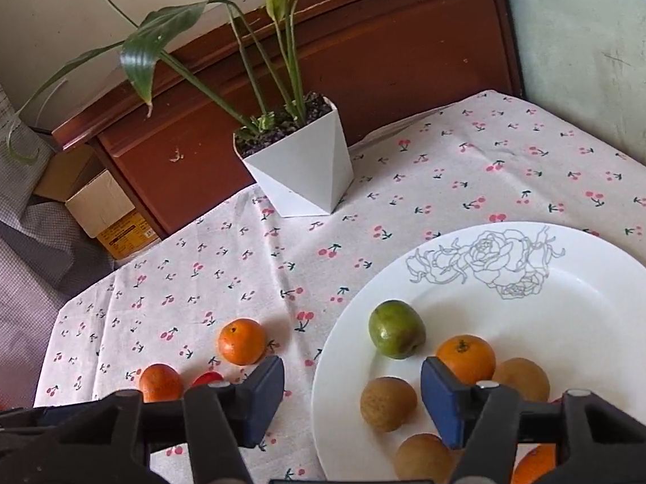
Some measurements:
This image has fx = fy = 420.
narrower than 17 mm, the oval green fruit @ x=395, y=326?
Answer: No
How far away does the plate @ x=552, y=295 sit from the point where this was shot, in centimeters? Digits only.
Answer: 22.7
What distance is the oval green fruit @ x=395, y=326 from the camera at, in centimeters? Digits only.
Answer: 22.2
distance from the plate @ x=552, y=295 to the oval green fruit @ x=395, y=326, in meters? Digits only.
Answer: 0.096
